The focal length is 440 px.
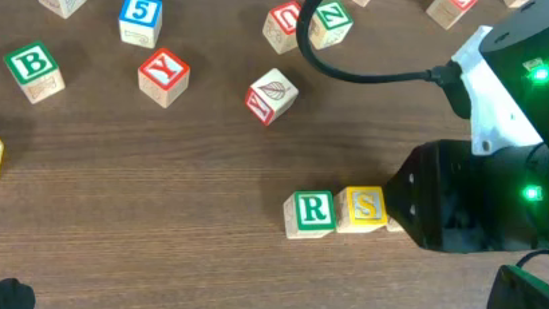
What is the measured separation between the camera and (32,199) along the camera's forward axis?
31.0cm

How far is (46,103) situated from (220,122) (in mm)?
142

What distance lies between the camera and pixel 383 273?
1.163 ft

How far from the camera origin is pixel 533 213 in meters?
0.227

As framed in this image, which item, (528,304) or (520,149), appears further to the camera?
(520,149)

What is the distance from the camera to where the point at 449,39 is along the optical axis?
1.537 feet

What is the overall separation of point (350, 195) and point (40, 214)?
0.231 metres

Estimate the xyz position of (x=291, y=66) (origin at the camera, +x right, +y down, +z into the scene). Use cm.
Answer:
(1.5, -8.3, 40.7)

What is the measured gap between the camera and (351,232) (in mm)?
360

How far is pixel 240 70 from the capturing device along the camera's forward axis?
39.3cm

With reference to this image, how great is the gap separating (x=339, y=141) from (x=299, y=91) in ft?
0.189

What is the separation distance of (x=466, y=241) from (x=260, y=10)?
0.932 ft

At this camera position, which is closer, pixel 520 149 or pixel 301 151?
pixel 520 149

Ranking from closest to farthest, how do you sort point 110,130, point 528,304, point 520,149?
point 528,304
point 520,149
point 110,130

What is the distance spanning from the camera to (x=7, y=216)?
11.88 inches

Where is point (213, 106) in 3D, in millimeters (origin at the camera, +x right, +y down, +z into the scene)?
(-53, -42, 373)

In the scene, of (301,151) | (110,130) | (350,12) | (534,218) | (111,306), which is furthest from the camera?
(350,12)

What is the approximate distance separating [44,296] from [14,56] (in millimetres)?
177

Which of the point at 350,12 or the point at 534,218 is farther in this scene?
the point at 350,12

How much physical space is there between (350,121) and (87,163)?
0.228 m

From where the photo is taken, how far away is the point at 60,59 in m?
0.355

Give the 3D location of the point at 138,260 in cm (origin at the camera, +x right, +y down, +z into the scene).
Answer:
(-10.0, 7.7, 31.3)

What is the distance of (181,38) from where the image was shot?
0.391 m
